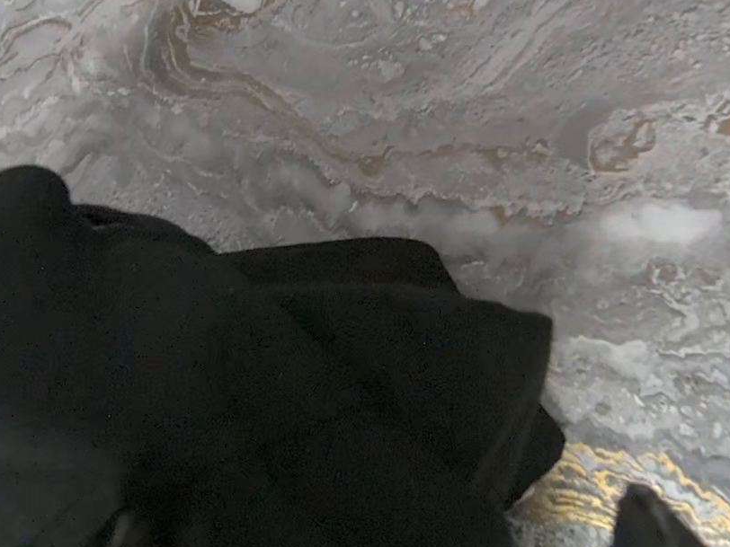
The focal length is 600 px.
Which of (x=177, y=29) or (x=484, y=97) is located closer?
(x=484, y=97)

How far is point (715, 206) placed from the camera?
0.574 feet

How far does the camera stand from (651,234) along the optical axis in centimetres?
18.3

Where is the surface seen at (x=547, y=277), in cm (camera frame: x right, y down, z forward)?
(6.0, 0.1, 19.8)

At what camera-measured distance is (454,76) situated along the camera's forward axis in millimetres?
207

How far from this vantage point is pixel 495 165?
0.665 feet

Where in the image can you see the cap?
(24,447)

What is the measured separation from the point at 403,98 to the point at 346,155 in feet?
0.099

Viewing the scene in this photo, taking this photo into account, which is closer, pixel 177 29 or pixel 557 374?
pixel 557 374

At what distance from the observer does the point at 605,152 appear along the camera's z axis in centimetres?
18.7

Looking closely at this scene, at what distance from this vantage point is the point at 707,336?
17.9 centimetres

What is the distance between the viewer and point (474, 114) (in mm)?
205

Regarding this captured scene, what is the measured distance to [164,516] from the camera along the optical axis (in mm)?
111

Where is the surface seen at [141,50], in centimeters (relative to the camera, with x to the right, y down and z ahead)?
(-10.1, -9.5, 26.9)

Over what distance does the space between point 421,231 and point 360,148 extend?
38 millimetres

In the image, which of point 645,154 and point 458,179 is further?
point 458,179

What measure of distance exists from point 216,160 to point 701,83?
18.4 cm

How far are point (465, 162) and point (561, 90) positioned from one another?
0.129 feet
